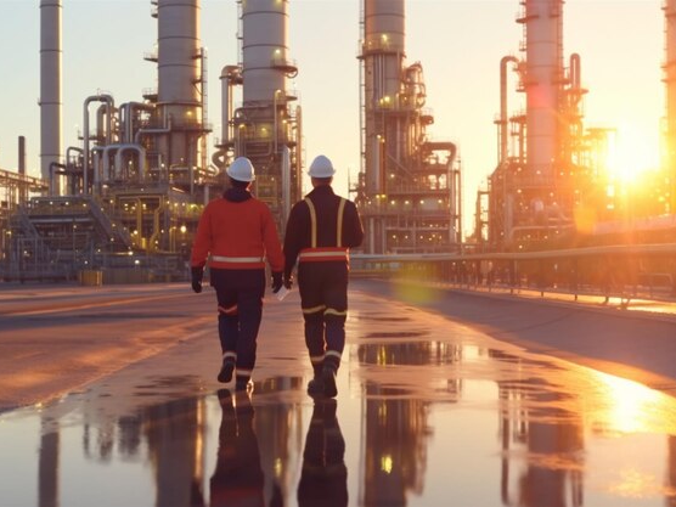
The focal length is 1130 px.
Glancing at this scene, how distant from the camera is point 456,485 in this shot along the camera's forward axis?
4.98 meters

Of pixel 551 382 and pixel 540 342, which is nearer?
pixel 551 382

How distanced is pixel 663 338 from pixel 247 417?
719 centimetres

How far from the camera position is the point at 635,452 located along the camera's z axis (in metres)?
5.80

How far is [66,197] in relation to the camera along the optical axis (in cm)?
7640

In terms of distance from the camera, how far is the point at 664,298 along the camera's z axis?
14744mm

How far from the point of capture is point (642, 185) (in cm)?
7110

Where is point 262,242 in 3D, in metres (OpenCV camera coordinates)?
(-0.62, -0.09, 9.24)

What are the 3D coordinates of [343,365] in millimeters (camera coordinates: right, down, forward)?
(53, 1085, 10953)

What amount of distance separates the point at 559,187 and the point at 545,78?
801 cm

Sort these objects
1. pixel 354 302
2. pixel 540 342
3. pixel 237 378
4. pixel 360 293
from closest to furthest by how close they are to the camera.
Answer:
pixel 237 378 < pixel 540 342 < pixel 354 302 < pixel 360 293

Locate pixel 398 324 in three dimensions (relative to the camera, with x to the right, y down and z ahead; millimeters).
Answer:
(1002, 1174, 18799)

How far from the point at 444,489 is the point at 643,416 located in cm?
284

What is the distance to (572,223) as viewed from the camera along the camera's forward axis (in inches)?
3102

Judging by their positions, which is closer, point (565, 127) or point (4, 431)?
point (4, 431)

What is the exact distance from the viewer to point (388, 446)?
5.99 metres

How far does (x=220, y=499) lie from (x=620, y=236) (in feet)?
123

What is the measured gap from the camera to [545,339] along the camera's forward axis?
1558 centimetres

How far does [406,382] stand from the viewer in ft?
30.5

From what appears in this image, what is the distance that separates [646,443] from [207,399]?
10.8 feet

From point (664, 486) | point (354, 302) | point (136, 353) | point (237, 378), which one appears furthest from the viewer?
point (354, 302)

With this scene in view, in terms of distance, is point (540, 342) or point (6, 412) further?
point (540, 342)

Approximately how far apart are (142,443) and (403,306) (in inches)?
827
